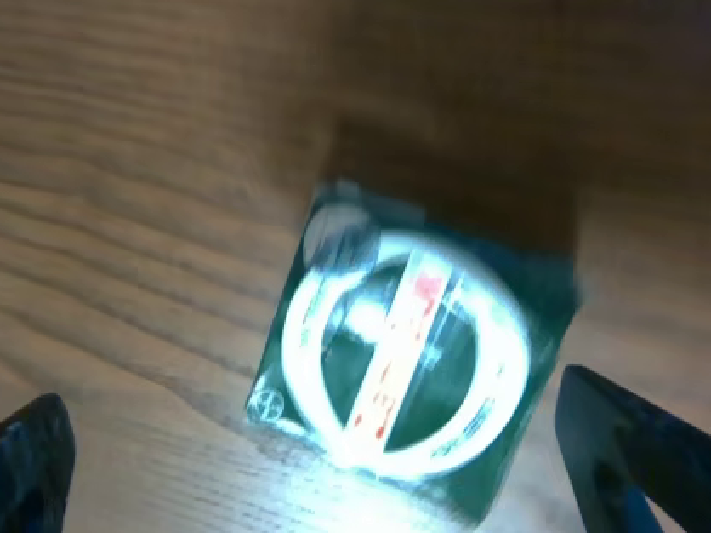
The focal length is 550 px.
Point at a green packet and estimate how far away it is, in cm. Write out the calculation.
Position in the image: (424, 315)
Edges: (367, 472), (453, 230)
Apparent span = sqrt((453 - 367)**2 + (472 - 230)**2) = 257 px
True span ~ 5.9 cm
Distance from the camera = focal length * true span / apparent span = 550 * 5.9 / 257 = 12.6 cm
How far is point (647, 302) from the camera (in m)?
0.134
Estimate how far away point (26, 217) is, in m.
0.187
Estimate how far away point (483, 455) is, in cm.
12.2
